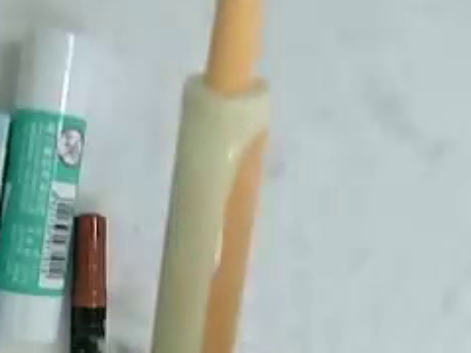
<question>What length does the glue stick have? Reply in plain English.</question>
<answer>My estimate is 8.2 cm.</answer>
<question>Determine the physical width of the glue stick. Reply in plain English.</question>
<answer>Best guess: 1.8 cm.</answer>
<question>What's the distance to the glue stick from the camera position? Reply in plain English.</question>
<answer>The depth is 23.4 cm.</answer>
